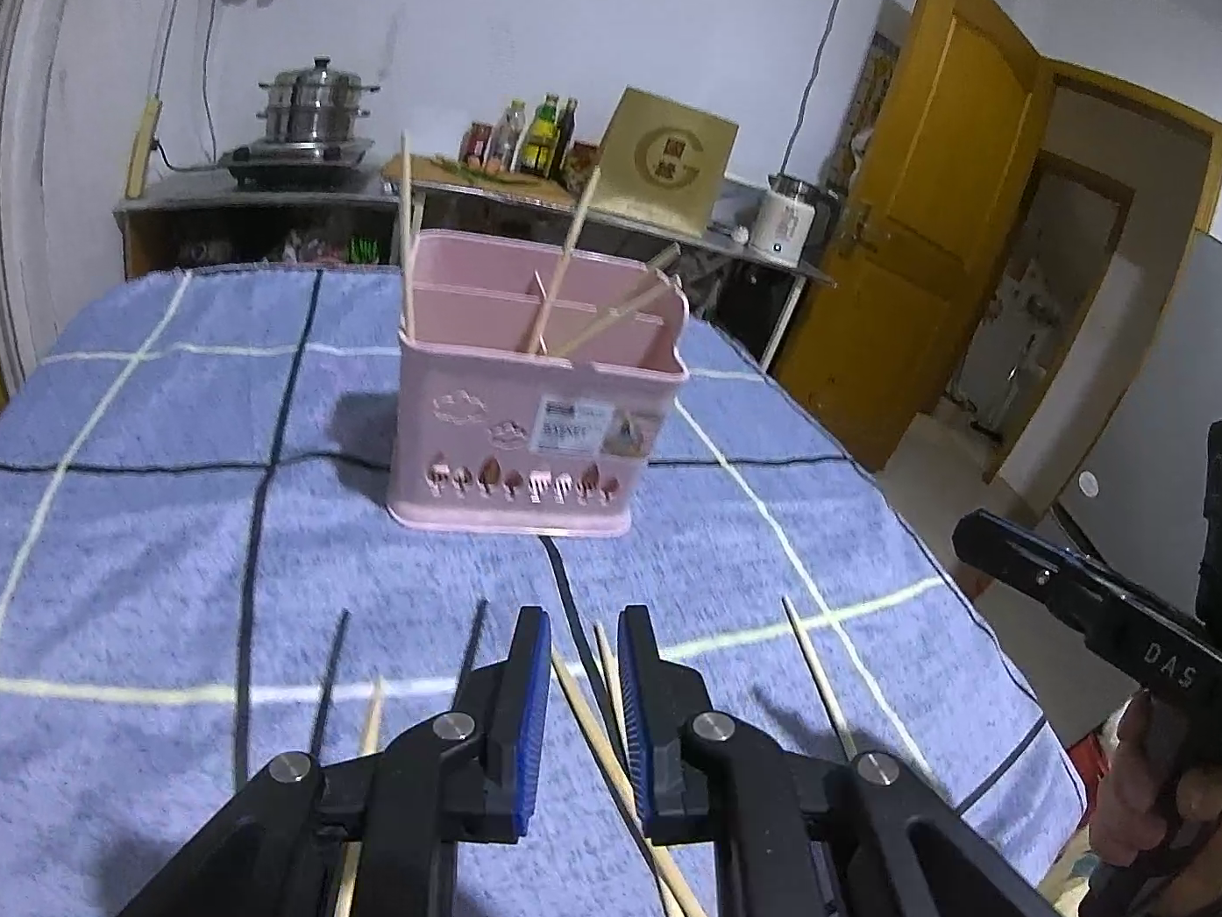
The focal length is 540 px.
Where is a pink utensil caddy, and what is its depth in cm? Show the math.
Location: (541, 396)
Edges: (400, 377), (673, 398)
Apparent span = √((673 - 400)² + (398 - 377)²) = 274 px
True span ≈ 13.8 cm
Distance from the camera = focal length × true span / apparent span = 540 × 13.8 / 274 = 27.2 cm
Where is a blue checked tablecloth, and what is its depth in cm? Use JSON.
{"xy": [140, 536], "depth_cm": 21.6}
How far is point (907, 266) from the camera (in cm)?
144.0
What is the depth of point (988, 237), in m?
1.409
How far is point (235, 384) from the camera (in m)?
0.338
